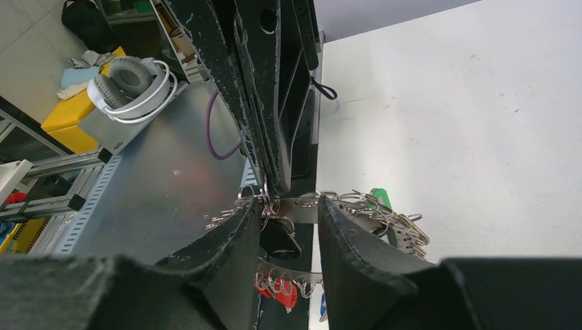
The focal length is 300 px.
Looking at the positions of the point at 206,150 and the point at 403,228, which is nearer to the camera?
the point at 403,228

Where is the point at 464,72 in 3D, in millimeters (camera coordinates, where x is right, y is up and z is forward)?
(268, 147, 457)

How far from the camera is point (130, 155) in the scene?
65.0cm

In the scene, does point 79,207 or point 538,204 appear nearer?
point 538,204

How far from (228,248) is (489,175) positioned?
36.5 centimetres

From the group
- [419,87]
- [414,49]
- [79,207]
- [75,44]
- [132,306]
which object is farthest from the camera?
[75,44]

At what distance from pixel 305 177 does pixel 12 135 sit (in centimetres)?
261.2

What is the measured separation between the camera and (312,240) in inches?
14.78

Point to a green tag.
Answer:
[379,197]

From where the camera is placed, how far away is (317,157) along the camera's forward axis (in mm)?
457

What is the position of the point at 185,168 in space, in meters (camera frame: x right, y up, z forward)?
(-0.199, -0.002, 0.554)

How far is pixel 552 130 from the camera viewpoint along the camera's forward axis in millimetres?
353

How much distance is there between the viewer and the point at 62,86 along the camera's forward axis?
225.8 centimetres

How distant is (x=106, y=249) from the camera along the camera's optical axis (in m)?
0.50

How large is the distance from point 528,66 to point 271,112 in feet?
1.54

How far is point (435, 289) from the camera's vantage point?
0.04 meters

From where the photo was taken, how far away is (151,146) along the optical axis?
641 mm

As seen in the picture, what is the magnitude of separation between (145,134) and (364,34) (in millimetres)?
529
